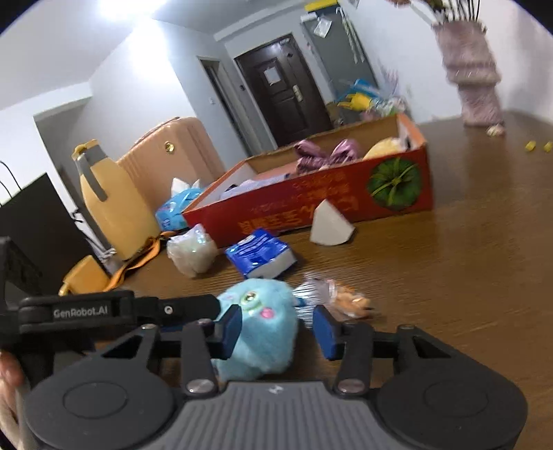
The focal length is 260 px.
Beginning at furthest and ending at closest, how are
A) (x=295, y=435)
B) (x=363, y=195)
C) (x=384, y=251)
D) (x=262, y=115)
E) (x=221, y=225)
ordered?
(x=262, y=115), (x=221, y=225), (x=363, y=195), (x=384, y=251), (x=295, y=435)

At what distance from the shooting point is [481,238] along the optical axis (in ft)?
0.570

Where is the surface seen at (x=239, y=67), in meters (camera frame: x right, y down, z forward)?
(-0.725, -3.460, 3.951)

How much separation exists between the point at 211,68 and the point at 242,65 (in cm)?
105.2

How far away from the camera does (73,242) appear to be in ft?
1.635

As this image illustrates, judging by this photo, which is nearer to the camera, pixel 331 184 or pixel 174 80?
pixel 331 184

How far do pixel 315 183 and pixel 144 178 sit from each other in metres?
0.542

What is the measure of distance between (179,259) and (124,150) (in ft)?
11.563

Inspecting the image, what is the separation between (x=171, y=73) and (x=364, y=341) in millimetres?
3195

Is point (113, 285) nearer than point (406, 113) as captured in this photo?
Yes

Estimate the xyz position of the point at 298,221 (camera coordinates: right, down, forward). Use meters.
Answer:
(0.024, -0.033, 0.304)

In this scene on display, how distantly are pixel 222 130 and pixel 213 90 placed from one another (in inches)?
27.10

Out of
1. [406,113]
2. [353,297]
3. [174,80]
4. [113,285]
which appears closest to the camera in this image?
[353,297]

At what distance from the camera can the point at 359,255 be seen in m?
0.233

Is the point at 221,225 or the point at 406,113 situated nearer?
the point at 221,225

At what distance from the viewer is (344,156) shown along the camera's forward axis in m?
0.390

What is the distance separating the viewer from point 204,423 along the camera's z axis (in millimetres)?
43

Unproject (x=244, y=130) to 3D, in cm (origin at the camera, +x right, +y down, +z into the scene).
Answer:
(-53.5, -190.7, 379.4)

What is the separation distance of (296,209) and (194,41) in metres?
4.084

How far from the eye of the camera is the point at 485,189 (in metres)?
0.220

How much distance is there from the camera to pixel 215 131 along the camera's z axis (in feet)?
9.408

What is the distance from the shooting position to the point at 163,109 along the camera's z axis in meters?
2.492

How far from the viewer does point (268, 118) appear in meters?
4.482
